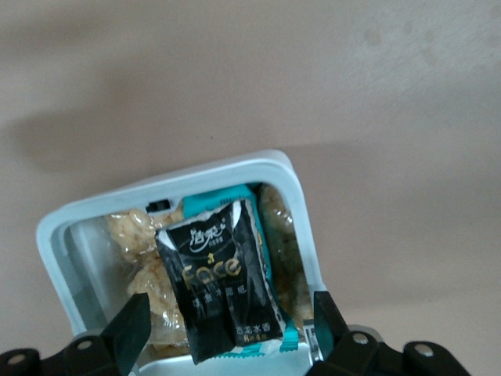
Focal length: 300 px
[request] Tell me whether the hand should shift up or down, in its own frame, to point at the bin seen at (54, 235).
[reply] up
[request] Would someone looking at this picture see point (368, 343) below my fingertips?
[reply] yes
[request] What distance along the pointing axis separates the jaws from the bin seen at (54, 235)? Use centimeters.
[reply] 1.2 cm
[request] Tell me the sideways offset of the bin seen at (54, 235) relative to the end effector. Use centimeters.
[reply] 10.2 cm to the left
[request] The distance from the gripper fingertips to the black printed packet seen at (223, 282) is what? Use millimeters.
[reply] 17 mm
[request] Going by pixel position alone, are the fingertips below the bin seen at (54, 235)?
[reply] yes
